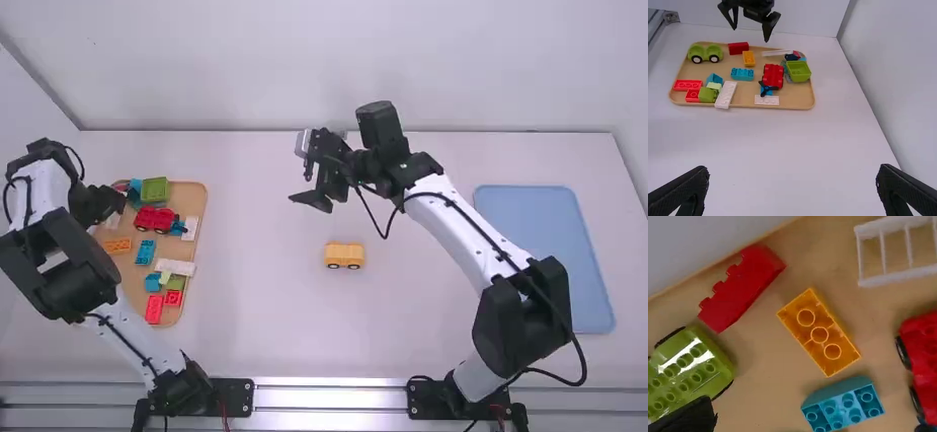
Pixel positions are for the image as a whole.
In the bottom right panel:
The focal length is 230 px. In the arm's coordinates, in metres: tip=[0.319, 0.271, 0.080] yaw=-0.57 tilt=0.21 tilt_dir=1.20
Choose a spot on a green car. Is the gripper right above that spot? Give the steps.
Green car: pixel (680, 373)
Going straight down, the gripper lands at: (831, 340)
Error right in the picture ≈ -0.121 m
Error up in the picture ≈ -0.029 m
Picture right, in the arm's axes = (cos(yaw), sin(yaw)) = (cos(-0.57), sin(-0.57)) = (0.842, -0.540)
Picture up, in the arm's axes = (-sin(yaw), cos(yaw)) = (0.540, 0.842)
Move = error right · picture right + error up · picture up = -0.121 · (0.842, -0.540) + (-0.029) · (0.540, 0.842) = (-0.118, 0.041) m
Target = tip + move = (0.319, 0.271) + (-0.118, 0.041) = (0.201, 0.312) m
Length of the move = √((-0.118)² + 0.041²) = 0.125 m
Lined up (within 0.02 m)? 0.125 ≥ 0.02, so no
